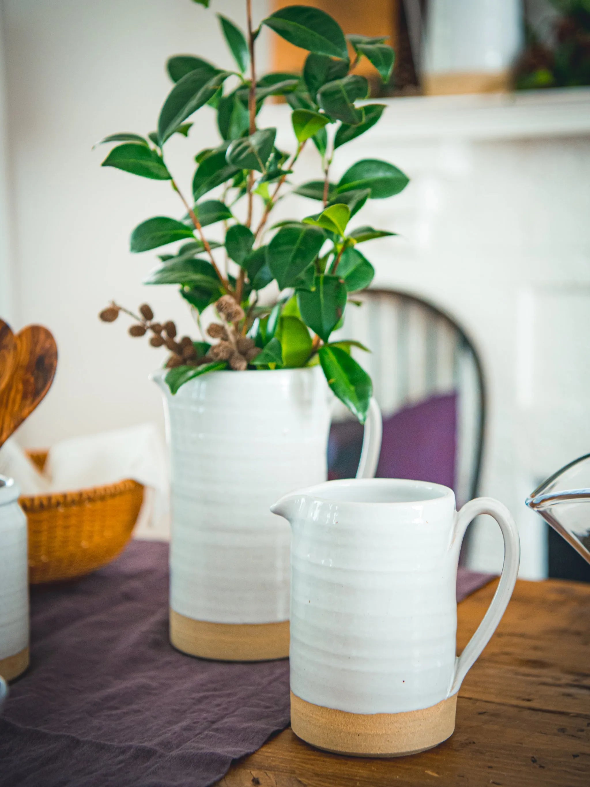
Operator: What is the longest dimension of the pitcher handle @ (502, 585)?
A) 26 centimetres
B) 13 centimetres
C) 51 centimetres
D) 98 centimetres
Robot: B) 13 centimetres
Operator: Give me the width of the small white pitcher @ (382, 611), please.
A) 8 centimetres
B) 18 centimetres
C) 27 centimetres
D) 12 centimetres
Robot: B) 18 centimetres
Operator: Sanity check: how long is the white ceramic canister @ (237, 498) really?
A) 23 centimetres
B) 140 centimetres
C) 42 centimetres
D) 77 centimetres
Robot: A) 23 centimetres
